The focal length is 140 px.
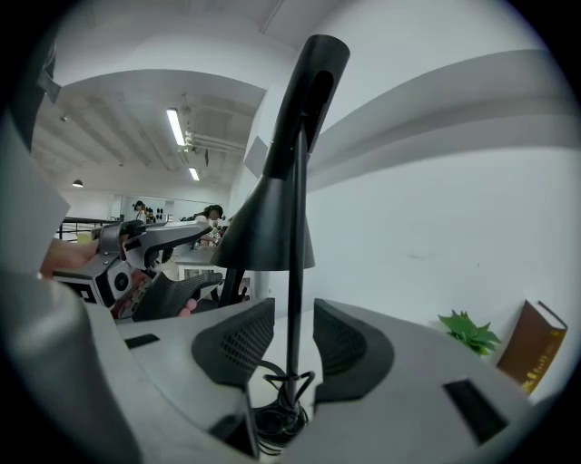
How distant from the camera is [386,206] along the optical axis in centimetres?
38.8

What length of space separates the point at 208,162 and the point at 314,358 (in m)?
4.62

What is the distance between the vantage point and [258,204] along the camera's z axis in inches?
4.82

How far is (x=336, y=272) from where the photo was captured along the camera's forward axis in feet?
1.80

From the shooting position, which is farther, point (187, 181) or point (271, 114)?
point (187, 181)

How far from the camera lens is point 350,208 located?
514 mm

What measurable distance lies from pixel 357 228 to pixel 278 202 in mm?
441

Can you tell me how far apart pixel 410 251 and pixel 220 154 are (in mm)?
4038

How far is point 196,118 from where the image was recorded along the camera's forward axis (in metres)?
1.82

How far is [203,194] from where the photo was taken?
4.50 m

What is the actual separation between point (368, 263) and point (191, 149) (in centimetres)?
388.6

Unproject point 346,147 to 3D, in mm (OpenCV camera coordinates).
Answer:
(237, -366, 519)

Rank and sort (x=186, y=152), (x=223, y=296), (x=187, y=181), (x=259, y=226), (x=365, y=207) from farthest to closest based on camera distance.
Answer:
(x=187, y=181)
(x=186, y=152)
(x=223, y=296)
(x=365, y=207)
(x=259, y=226)

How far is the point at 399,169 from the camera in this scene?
0.34 metres

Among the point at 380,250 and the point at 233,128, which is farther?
the point at 233,128

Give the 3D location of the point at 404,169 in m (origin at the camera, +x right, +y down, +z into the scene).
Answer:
(0.348, -0.190, 0.333)

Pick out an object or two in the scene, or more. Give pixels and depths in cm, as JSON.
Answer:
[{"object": "thin stem", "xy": [295, 227], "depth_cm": 11.0}]

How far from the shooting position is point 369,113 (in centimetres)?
31.5
